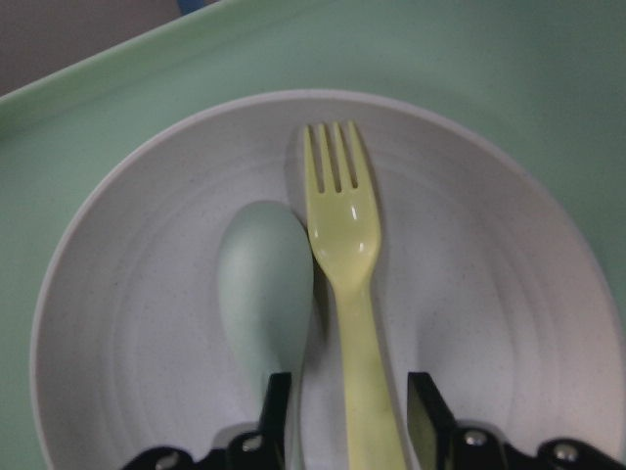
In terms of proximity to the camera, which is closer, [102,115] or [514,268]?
[514,268]

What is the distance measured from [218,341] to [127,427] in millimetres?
49

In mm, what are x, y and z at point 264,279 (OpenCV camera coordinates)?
(-18, 15, 161)

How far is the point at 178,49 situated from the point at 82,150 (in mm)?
56

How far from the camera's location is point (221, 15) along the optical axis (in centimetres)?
16.6

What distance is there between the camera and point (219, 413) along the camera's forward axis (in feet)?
0.586

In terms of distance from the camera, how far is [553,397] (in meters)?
0.158

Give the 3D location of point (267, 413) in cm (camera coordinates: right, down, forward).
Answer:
(-1.3, 5.0, 12.8)

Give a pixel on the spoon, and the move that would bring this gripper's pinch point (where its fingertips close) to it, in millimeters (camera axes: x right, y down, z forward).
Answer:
(264, 285), offset (-30, -40, 1)

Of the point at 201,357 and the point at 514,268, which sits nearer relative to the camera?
the point at 514,268

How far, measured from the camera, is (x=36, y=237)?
18.7cm

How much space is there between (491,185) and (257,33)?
0.101 m

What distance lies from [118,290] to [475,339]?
0.440ft

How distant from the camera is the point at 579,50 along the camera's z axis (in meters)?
0.157

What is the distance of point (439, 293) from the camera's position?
0.546 ft

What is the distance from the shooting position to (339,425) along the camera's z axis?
0.572 feet

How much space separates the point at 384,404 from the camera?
0.536 ft
